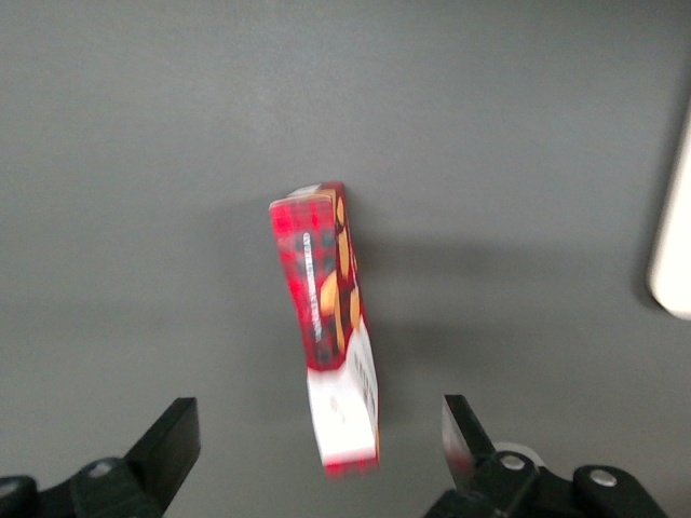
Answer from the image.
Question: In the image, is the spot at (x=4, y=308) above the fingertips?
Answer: yes

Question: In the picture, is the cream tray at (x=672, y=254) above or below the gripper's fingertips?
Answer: above

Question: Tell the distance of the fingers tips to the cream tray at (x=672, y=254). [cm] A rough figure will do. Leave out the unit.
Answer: 37

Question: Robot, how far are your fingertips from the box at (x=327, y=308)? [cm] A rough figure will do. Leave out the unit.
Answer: 12

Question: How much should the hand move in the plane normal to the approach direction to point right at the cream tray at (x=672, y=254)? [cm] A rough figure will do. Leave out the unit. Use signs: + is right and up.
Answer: [30, 3]

